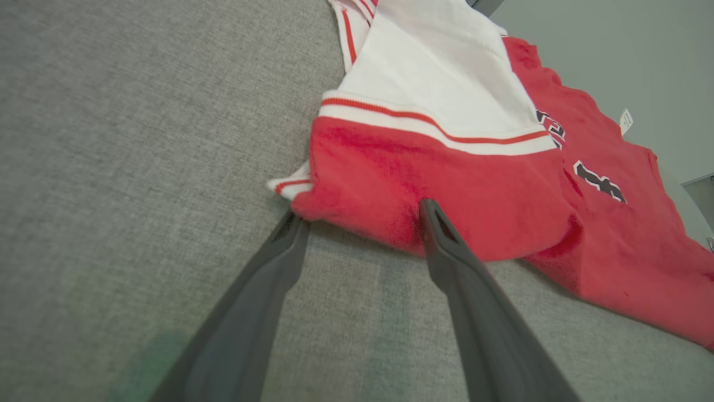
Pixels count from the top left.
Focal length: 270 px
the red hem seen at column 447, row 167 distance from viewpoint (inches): 5.1
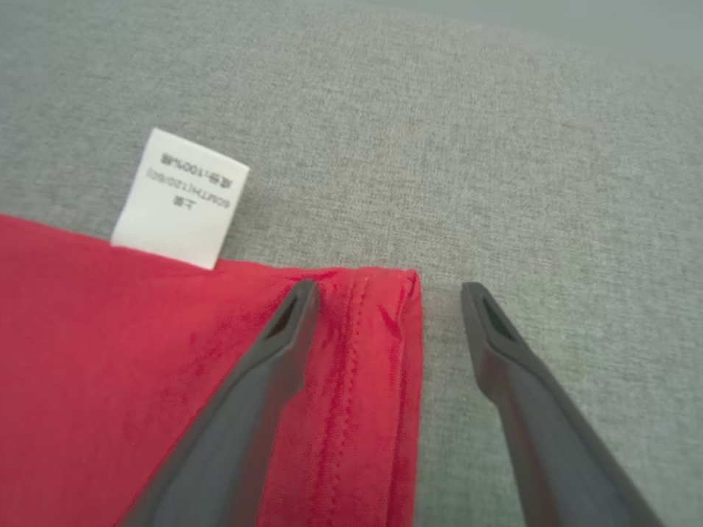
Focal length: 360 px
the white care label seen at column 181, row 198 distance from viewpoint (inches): 3.9
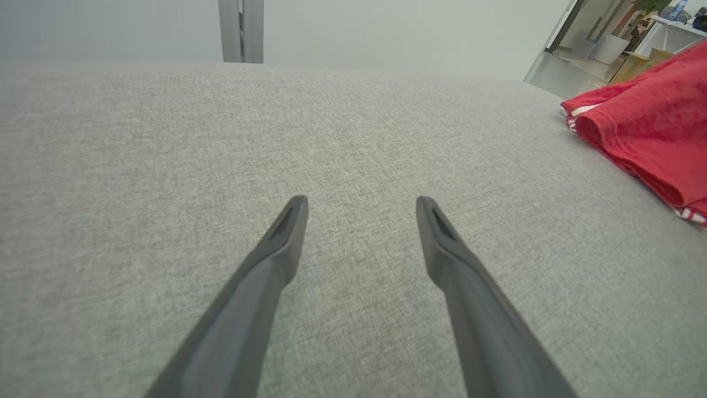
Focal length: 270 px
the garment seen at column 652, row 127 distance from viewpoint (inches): 10.5
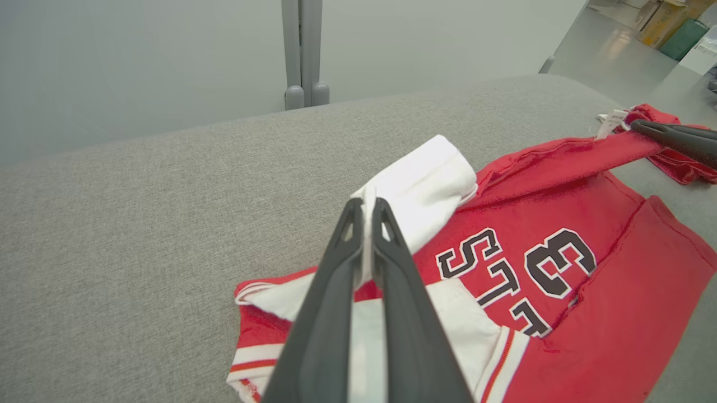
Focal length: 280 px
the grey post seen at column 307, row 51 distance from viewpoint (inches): 21.9
